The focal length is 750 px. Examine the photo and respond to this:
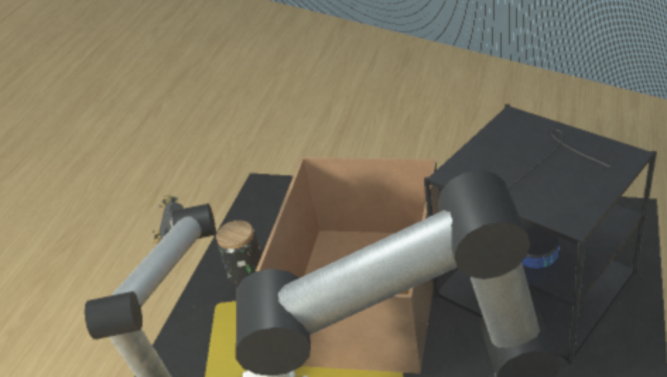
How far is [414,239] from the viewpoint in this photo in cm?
105.2

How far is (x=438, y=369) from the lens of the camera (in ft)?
4.756

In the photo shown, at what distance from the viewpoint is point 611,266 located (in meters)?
1.570

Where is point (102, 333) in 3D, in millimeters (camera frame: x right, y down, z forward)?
(-336, 214, 1138)

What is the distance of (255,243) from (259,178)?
0.390 m

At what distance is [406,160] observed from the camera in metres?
1.619

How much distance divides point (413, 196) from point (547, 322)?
0.410 m

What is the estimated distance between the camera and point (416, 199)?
5.527 ft

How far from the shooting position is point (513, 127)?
1482mm

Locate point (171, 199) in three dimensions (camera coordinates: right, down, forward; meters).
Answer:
(-0.324, 0.024, 1.561)

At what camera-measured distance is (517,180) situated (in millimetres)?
1350

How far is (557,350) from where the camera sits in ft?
4.670

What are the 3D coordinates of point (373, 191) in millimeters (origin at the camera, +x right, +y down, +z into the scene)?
(92, 6, 1695)

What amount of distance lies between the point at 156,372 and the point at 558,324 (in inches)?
30.43

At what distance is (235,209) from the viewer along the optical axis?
192.9 centimetres
